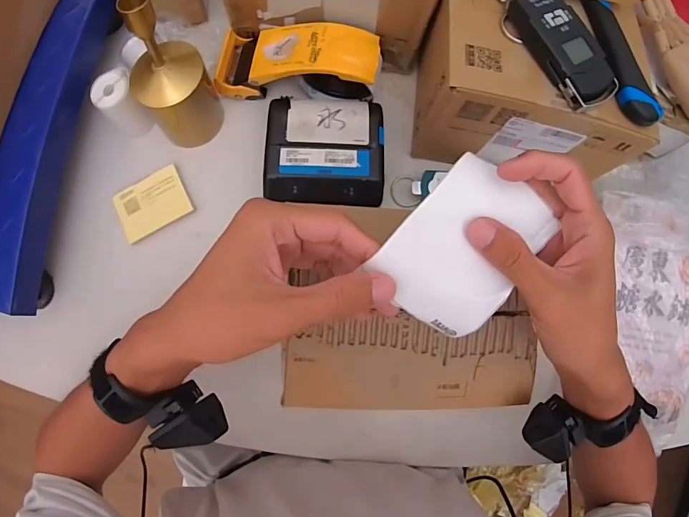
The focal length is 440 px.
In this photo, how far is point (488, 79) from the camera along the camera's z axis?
29.3 cm

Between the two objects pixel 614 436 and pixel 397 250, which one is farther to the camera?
pixel 614 436

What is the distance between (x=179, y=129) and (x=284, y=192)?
13.3 cm

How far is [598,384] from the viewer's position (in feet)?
0.777

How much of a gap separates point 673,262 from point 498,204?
33.1 cm

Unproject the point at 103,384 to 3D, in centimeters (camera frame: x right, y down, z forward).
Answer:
(-15.2, 8.3, 24.1)

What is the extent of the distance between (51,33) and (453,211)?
41.9 cm

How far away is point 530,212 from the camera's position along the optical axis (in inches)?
9.64

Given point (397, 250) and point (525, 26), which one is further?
point (525, 26)

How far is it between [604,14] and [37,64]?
1.777ft

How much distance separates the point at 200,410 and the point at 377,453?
219 millimetres

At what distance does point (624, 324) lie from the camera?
0.410 m

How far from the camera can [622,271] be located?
416 millimetres

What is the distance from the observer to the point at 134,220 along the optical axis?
40.2 cm

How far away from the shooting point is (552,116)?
0.302 m

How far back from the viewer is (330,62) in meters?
0.365

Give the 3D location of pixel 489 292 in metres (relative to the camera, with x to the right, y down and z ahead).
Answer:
(0.082, 0.019, 0.239)

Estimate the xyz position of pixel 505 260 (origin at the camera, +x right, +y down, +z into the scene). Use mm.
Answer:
(88, 1, 228)

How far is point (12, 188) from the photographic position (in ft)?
1.020

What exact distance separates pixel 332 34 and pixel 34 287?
1.211 feet
